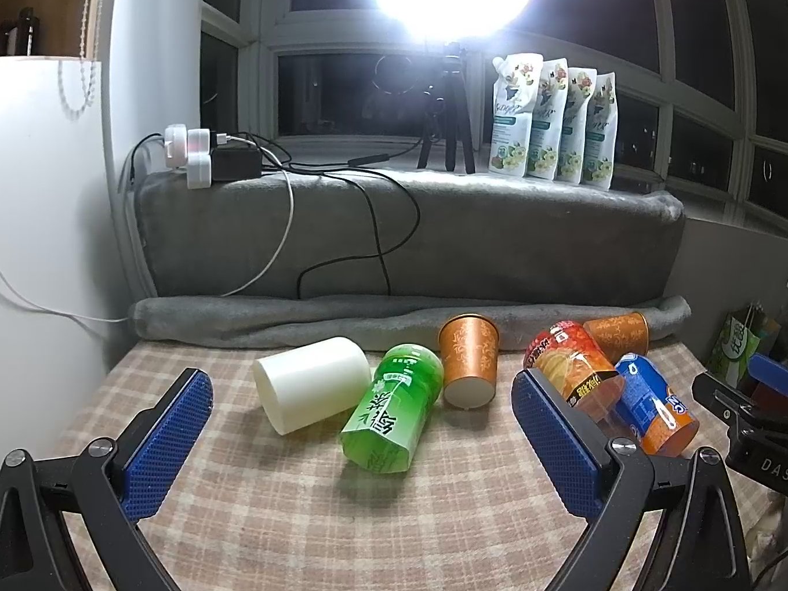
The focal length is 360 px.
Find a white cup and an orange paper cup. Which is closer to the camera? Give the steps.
White cup: pixel (312, 384), depth ~ 28.2 cm
Orange paper cup: pixel (467, 361), depth ~ 31.7 cm
Comparison: 28.2 < 31.7
Closer: white cup
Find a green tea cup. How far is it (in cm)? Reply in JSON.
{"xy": [391, 407], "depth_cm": 25.8}
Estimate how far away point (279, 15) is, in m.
0.878
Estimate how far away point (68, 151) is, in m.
0.301
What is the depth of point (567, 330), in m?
0.306
